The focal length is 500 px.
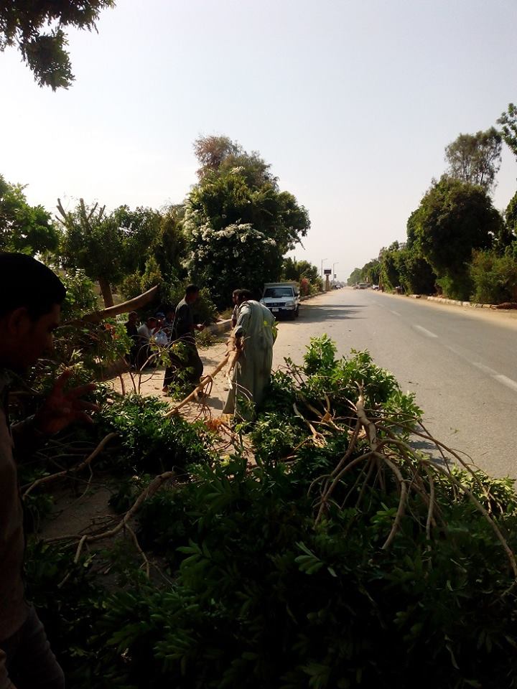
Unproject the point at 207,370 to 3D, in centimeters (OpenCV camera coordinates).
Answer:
(-106, 55, 1043)

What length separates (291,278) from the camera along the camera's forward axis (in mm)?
44188

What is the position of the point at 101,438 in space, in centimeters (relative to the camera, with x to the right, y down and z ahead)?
(-137, 82, 433)

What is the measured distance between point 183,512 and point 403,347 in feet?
32.8

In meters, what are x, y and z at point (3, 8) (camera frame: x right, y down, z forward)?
(-3.22, -4.24, 6.29)

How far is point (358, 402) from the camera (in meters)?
4.11

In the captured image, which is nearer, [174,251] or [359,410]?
[359,410]

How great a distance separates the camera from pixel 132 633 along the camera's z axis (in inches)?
69.6

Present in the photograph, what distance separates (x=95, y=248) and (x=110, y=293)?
5.53 ft

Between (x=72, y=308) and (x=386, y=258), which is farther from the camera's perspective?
(x=386, y=258)

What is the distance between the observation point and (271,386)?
5727 mm

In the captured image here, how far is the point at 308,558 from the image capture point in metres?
1.63

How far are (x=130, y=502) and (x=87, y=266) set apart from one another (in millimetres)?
12126

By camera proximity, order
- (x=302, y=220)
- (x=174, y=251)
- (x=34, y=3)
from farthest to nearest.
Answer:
(x=302, y=220) → (x=174, y=251) → (x=34, y=3)

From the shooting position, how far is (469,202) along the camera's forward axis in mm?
29578

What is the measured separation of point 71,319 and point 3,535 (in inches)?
147

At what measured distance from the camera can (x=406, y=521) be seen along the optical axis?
2.11 m

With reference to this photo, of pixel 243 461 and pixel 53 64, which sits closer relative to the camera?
pixel 243 461

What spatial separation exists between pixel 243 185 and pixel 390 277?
1799 inches

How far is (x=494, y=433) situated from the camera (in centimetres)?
566

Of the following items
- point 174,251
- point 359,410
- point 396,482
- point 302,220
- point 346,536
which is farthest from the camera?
point 302,220

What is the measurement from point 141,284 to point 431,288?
1352 inches

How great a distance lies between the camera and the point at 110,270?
1474 cm
